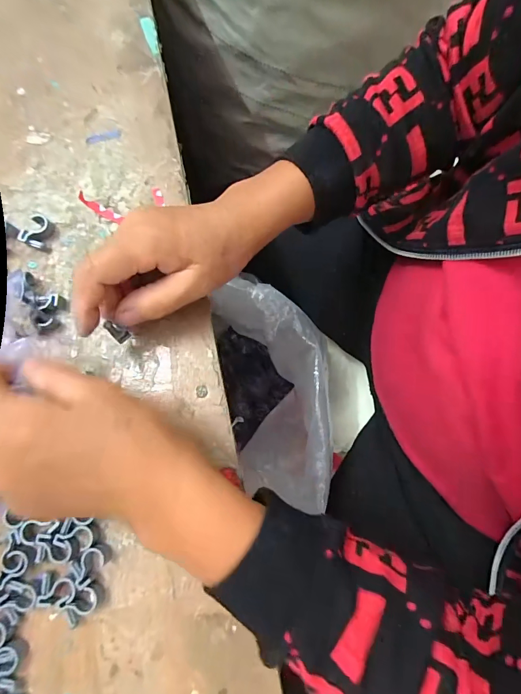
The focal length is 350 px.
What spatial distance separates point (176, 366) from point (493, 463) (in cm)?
23.1

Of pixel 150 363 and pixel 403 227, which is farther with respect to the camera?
pixel 403 227

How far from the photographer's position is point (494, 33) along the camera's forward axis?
0.21 m

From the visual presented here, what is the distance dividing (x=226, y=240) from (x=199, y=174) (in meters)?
0.54

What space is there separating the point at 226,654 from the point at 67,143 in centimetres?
39.9

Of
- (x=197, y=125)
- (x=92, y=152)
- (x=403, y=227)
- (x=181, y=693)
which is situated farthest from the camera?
(x=197, y=125)

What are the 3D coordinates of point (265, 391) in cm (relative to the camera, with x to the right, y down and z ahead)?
(1.1, 8.7, 69.1)

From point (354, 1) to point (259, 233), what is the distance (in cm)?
32.1

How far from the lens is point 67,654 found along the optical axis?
0.23 meters

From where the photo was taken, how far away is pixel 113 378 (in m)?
0.26

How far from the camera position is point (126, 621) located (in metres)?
0.23

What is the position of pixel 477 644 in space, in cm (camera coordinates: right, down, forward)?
(10.8, 14.8, 17.5)

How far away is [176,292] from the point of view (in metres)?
0.22

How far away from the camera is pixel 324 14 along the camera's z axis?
1.239ft

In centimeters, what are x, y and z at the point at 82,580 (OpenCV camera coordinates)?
(-11.4, 15.0, 22.6)

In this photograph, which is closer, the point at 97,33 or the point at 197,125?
the point at 97,33

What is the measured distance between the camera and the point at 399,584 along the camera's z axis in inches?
7.30

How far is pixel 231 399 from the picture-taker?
2.226ft

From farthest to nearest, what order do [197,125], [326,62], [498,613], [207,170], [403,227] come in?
[207,170] → [197,125] → [326,62] → [403,227] → [498,613]

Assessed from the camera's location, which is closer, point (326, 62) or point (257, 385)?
point (326, 62)

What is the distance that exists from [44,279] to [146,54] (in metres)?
0.22

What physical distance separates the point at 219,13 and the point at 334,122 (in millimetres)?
331

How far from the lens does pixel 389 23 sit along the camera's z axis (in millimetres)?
370
